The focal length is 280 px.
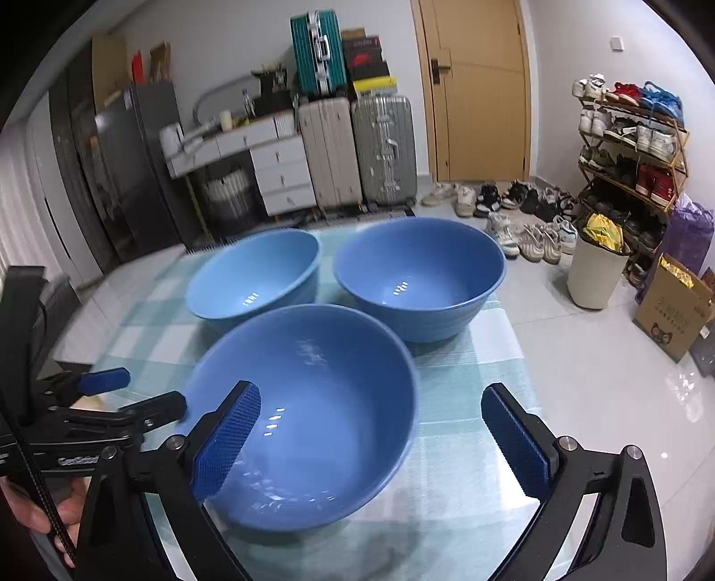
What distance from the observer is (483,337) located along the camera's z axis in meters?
0.280

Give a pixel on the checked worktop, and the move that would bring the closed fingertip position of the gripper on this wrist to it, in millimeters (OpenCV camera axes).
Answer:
(469, 380), offset (94, 31, 115)

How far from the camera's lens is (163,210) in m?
1.472

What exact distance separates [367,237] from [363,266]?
0.113 feet

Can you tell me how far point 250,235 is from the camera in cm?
170.6

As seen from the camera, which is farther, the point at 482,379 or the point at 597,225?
the point at 597,225

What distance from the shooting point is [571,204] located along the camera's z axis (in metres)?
1.311

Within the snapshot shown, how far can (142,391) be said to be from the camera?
0.884 ft

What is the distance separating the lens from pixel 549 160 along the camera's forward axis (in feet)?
5.334

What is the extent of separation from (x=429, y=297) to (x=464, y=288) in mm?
43

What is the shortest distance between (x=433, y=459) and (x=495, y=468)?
5.2 cm

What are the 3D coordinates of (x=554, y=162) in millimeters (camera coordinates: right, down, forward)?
(1448, -1154, 1565)

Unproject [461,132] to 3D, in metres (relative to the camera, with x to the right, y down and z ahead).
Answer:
(0.715, -1.380, 1.728)

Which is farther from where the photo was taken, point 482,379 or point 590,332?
point 590,332

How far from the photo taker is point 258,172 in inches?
57.57

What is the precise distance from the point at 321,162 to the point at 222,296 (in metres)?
1.430

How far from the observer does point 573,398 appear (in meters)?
0.610

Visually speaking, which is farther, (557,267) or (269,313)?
(557,267)
